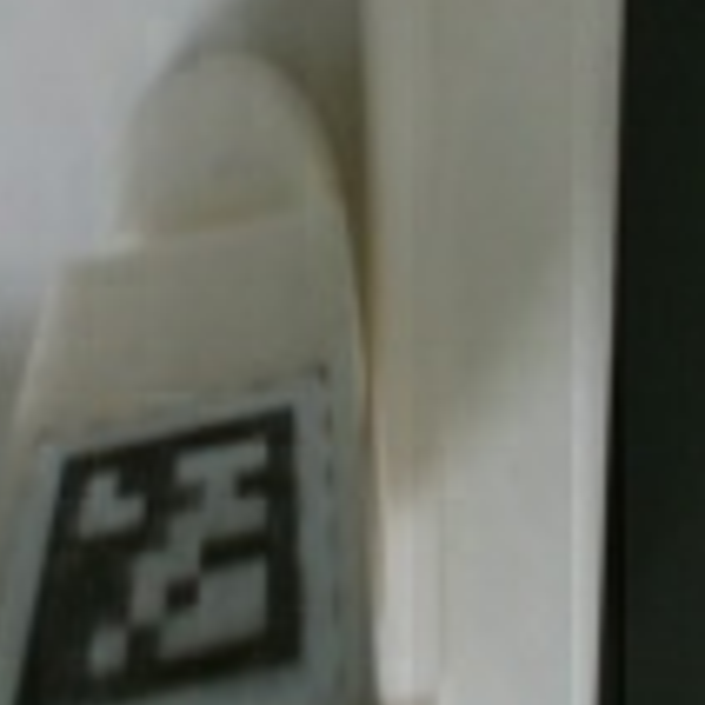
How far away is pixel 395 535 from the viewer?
128mm

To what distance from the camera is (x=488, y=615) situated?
0.132 meters

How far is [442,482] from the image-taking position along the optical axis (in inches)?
4.98

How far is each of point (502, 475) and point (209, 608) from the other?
64mm

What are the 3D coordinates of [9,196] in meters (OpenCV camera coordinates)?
(-0.046, -0.012, 0.140)

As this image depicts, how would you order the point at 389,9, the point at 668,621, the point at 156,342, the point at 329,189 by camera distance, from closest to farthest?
1. the point at 156,342
2. the point at 389,9
3. the point at 329,189
4. the point at 668,621

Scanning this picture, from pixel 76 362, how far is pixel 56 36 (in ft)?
0.182

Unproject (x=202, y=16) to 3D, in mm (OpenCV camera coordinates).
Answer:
(-20, -25, 136)

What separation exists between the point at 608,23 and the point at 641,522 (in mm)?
63

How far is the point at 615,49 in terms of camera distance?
0.376 feet

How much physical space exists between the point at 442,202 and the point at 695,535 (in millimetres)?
68

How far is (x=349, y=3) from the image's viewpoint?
0.137m

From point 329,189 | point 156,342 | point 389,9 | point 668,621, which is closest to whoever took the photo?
point 156,342

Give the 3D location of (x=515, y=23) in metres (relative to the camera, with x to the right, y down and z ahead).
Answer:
(0.018, -0.020, 0.113)

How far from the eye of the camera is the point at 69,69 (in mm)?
136

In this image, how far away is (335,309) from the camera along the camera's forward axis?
3.41 inches

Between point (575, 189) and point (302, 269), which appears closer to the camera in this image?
point (302, 269)

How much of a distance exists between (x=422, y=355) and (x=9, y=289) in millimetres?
59

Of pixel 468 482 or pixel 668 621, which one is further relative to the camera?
pixel 668 621

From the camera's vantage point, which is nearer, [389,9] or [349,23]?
[389,9]

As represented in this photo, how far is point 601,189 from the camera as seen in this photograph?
118 mm

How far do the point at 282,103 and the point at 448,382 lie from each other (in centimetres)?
3.0

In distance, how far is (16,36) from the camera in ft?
0.440
